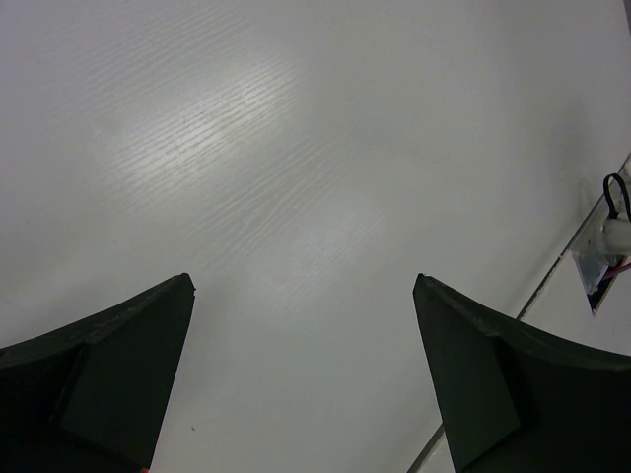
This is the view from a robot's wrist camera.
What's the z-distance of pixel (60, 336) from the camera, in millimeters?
Around 88 millimeters
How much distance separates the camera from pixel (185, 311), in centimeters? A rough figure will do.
Around 14 centimeters
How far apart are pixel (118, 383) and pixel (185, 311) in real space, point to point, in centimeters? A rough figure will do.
Around 5 centimeters
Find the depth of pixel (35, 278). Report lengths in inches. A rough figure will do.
Around 8 inches
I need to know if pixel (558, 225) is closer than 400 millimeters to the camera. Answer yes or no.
No
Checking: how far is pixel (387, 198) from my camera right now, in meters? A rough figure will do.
Around 0.34 meters
